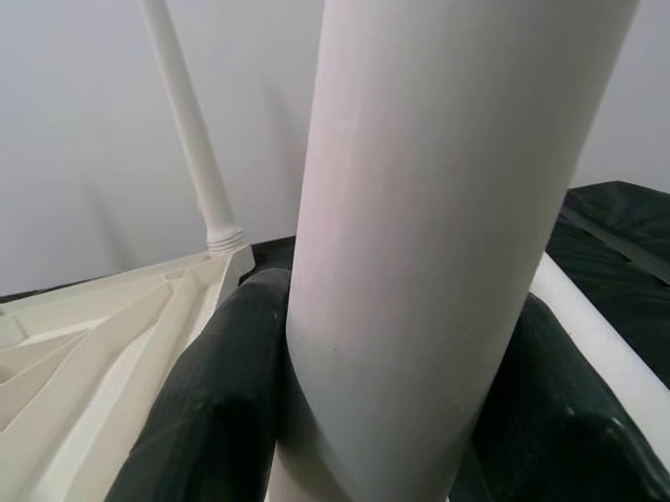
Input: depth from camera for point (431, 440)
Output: 6 cm
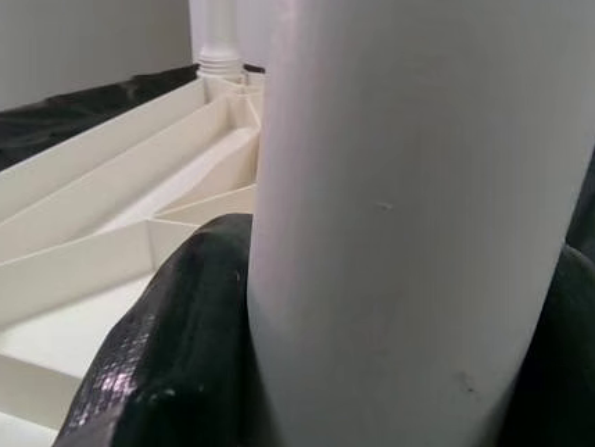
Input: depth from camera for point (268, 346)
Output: 6 cm
